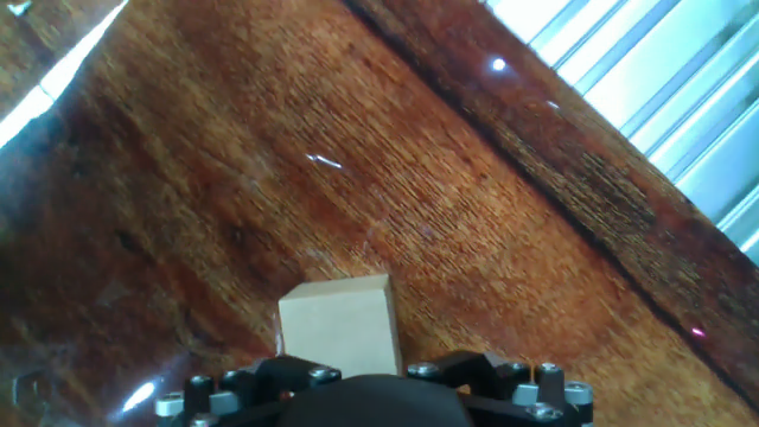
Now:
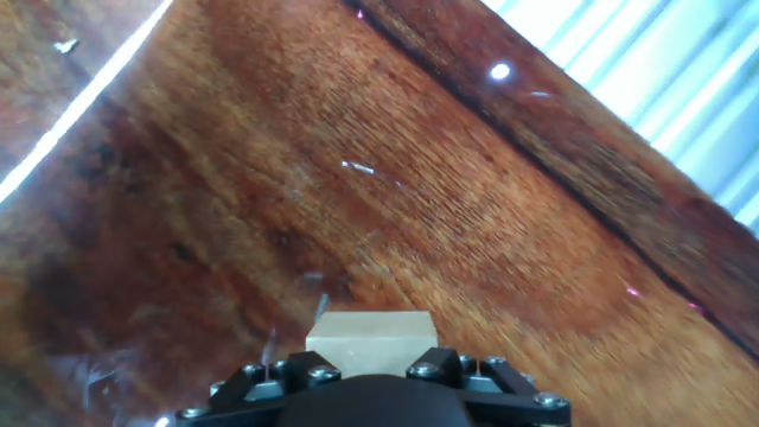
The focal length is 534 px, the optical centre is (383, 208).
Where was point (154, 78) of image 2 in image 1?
[111, 50]
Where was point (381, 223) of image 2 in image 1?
[345, 224]
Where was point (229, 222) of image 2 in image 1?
[179, 212]
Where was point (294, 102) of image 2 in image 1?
[259, 85]
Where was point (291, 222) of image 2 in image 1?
[247, 216]
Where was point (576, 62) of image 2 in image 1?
[567, 62]
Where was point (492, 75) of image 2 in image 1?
[476, 69]
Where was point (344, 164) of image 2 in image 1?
[308, 156]
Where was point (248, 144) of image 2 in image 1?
[205, 127]
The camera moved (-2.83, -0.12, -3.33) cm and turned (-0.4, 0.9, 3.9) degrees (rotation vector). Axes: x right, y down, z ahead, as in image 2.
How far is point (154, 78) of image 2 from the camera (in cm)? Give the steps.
In image 1: (111, 50)
Lens distortion: small
Corrected for the turn = (111, 50) rotated by (0.4, -0.9, -3.9) degrees = (89, 64)
Parallax in x = 89 - 154 = -65 px
Pixels from centre = 89 - 383 = -294 px
Depth = (focal length * move right - pixels from centre * move ahead) / parallax = (534 * (-2.83) - (-294) * (-3.33)) / (-65) = (-1511.22 - 979.02) / (-65) = -2490.24 / (-65) = 38.3 cm
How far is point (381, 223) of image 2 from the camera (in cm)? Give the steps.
In image 1: (345, 224)
Lens distortion: small
Corrected for the turn = (345, 224) rotated by (0.4, -0.9, -3.9) degrees = (338, 223)
Parallax in x = 338 - 381 = -43 px
Pixels from centre = 338 - 383 = -45 px
Depth = (focal length * move right - pixels from centre * move ahead) / parallax = (534 * (-2.83) - (-45) * (-3.33)) / (-43) = (-1511.22 - 149.85) / (-43) = -1661.07 / (-43) = 38.6 cm
